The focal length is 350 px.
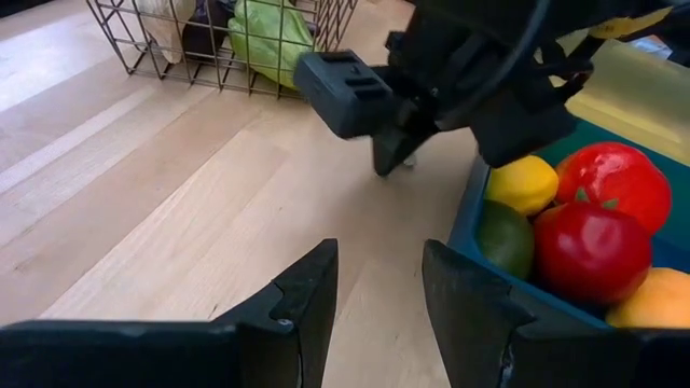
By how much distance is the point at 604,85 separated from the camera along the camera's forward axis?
1.445 feet

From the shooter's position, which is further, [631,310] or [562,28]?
[631,310]

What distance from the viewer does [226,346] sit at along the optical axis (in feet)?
0.11

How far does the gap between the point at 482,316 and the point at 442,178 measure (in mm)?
234

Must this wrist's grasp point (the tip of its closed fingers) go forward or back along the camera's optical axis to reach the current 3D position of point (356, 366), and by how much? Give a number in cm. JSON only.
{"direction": "forward", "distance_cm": 8.9}

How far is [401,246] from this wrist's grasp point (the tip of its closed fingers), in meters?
0.15

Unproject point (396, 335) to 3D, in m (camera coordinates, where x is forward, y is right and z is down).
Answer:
(0.214, 0.029, 0.084)

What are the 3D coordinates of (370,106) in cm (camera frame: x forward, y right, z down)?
(16.3, 1.0, -4.3)

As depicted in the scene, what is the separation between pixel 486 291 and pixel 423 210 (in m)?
0.20

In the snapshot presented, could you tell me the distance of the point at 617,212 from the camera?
8.82 inches

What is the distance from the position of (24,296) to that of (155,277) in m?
0.06

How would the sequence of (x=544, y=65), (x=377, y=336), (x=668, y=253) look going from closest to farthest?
(x=544, y=65) < (x=377, y=336) < (x=668, y=253)

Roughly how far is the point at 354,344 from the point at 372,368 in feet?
0.05

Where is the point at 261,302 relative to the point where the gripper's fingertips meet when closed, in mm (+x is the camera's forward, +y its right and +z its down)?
(-44, -27, 1)

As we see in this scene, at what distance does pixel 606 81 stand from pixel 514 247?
1.176 ft

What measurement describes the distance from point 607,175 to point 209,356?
0.29m

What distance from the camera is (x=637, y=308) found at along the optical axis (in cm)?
21.8

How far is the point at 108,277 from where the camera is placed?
19.9 centimetres

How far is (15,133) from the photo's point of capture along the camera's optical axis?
0.789ft

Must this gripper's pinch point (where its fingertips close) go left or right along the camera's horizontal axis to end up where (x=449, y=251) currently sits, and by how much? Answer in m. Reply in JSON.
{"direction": "right", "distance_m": 0.020}

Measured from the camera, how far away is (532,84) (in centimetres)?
17.3

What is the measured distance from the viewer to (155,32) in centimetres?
27.1

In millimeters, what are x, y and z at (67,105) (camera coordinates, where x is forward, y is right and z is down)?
(264, -215, -71)

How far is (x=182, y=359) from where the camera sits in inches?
1.35

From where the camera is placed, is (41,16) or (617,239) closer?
(617,239)

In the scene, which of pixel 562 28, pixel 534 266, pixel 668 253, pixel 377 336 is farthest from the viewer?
pixel 668 253

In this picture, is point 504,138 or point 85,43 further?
point 85,43
